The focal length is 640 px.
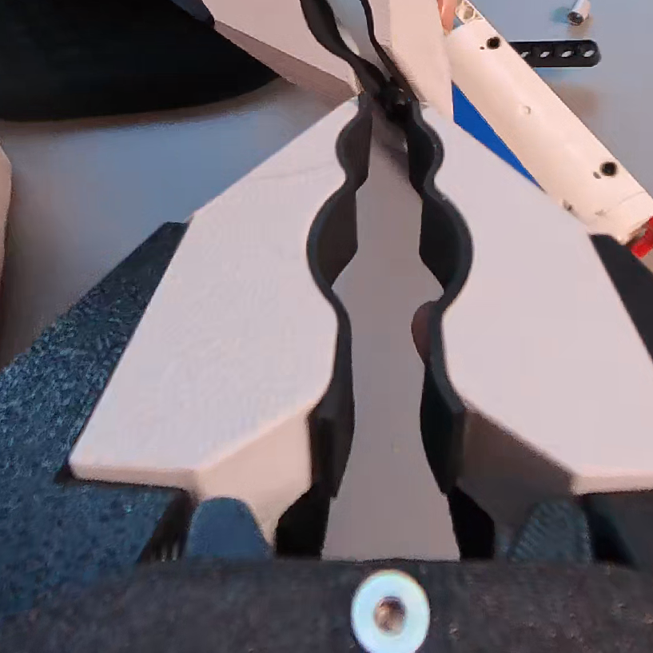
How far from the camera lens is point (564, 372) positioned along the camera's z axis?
7.5 cm

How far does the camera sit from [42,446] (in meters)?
0.07

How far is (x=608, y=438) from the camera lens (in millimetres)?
69

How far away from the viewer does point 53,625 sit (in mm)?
59

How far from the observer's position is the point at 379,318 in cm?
21.9

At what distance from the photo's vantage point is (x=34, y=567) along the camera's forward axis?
0.217 ft
